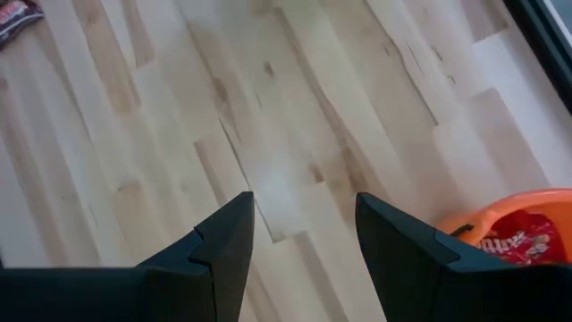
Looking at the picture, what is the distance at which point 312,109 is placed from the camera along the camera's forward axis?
35.3cm

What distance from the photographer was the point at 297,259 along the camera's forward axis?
34.4cm

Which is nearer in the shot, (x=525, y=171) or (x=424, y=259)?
(x=424, y=259)

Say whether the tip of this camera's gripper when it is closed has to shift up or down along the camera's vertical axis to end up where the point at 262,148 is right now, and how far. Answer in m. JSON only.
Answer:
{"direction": "up", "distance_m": 0.032}

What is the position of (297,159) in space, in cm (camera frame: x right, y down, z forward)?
(1.5, 0.0, 35.2)

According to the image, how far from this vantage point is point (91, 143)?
392 mm

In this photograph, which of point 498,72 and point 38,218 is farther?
point 38,218

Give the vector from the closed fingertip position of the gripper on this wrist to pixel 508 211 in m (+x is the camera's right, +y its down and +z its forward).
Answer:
(0.141, 0.017, 0.086)

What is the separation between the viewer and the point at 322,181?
346mm

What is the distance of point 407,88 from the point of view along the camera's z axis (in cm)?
33.9

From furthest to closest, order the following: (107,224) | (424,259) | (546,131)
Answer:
1. (107,224)
2. (546,131)
3. (424,259)

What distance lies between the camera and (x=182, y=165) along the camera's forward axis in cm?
37.2

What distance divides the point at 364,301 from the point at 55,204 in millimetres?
420

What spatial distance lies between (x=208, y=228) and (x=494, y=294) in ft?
0.202

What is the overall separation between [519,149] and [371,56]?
0.194m

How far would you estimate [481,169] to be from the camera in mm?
322

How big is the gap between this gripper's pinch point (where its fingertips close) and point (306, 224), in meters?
0.244

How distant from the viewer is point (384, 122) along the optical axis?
341mm

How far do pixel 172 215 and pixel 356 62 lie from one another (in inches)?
11.64

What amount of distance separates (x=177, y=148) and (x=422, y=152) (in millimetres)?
298

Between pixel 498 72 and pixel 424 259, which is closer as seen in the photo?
pixel 424 259

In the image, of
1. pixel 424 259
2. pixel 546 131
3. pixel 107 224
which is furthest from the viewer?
pixel 107 224

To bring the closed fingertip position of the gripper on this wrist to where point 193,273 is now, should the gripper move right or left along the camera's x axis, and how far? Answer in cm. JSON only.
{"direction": "left", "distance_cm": 2.8}

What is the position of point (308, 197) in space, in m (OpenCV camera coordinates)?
(0.028, 0.045, 0.347)

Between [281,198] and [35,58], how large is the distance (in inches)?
16.05

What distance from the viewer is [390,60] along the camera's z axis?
13.56 inches

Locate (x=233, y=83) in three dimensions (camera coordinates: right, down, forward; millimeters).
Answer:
(-65, -96, 370)
